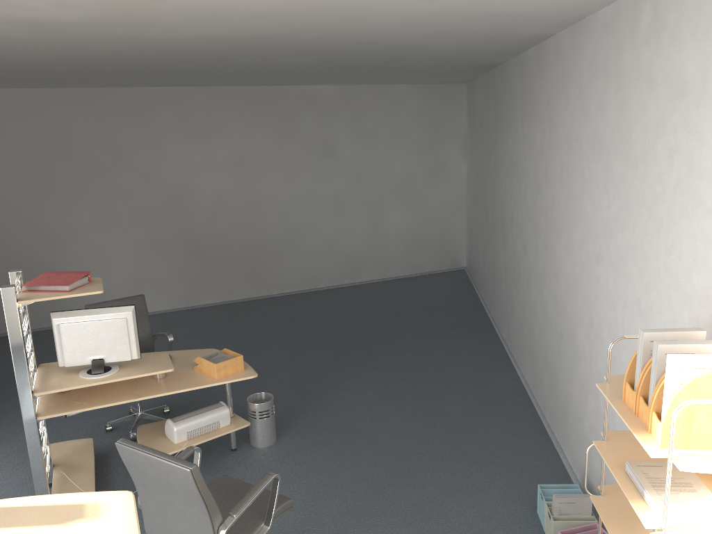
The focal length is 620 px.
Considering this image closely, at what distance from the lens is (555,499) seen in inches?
137

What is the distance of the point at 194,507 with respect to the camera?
2697 mm

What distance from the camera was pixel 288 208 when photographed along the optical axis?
895 centimetres

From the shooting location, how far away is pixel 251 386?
594 centimetres

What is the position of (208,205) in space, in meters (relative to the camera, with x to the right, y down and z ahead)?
(-2.03, -0.85, 8.48)

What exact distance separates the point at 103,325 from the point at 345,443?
2009 mm

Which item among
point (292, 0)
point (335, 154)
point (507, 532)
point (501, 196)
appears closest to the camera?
point (292, 0)

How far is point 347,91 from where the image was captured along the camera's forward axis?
896cm

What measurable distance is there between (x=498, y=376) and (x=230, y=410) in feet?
8.70

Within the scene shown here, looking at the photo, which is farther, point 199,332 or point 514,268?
point 199,332

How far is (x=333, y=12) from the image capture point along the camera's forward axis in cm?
326

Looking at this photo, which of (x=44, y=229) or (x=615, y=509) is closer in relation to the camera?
(x=615, y=509)

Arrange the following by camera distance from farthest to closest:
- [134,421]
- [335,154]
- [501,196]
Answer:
[335,154], [501,196], [134,421]

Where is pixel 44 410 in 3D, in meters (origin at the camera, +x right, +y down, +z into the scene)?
(-1.96, 0.90, 3.88)

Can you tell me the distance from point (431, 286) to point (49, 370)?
613 cm

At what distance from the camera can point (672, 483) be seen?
2116 mm

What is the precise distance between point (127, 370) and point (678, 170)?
340 centimetres

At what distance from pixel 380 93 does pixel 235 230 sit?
117 inches

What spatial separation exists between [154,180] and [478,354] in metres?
4.75

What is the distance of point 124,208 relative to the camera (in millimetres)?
8052

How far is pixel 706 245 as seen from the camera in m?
2.37

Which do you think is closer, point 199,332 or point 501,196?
point 501,196

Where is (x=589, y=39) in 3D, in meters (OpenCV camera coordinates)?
(1.40, -1.36, 3.69)
